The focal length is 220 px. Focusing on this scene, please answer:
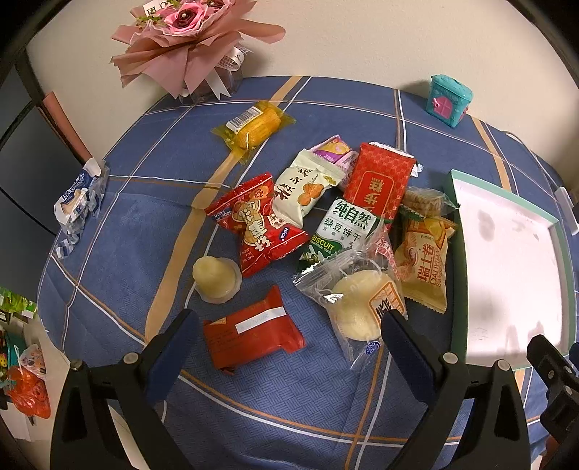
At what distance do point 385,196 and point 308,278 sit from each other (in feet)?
0.374

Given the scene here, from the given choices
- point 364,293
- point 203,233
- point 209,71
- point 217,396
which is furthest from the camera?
point 209,71

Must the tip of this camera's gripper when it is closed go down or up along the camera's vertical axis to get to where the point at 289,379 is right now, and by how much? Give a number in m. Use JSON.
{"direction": "down", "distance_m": 0.076}

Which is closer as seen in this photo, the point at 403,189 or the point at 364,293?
the point at 364,293

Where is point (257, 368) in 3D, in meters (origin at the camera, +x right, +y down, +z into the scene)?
(-0.027, 0.105, 0.172)

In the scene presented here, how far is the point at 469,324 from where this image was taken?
16.0 centimetres

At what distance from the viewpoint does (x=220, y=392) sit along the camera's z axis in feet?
0.537

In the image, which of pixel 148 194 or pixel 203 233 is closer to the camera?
pixel 203 233

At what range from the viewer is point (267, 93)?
1.223 feet

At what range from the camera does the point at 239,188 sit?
212mm

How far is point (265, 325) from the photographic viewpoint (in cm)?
16.8

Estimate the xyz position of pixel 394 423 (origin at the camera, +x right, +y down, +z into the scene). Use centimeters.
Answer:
(9.3, 15.4, 13.4)

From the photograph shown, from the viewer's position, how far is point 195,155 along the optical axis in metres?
0.303

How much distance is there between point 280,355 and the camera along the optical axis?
17.6 centimetres

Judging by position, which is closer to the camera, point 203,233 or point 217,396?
point 217,396

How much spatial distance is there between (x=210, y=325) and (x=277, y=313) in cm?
5.8

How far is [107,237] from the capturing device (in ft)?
0.851

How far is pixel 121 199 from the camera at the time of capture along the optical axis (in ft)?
0.953

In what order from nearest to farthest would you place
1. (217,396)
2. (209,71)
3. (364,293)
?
(364,293)
(217,396)
(209,71)

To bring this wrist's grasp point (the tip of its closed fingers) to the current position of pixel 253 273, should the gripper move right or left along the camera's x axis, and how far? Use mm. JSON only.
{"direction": "left", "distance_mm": 33}

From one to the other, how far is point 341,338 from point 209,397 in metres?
0.132

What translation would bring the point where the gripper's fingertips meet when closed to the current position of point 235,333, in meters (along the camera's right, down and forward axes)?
(-0.042, 0.034, 0.037)

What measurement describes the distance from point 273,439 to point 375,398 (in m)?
0.096

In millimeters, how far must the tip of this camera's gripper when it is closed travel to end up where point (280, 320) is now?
48

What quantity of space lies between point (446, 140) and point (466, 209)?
147mm

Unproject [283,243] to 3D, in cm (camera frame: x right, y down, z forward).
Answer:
(-0.4, -0.4, 19.9)

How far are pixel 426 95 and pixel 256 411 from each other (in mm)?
618
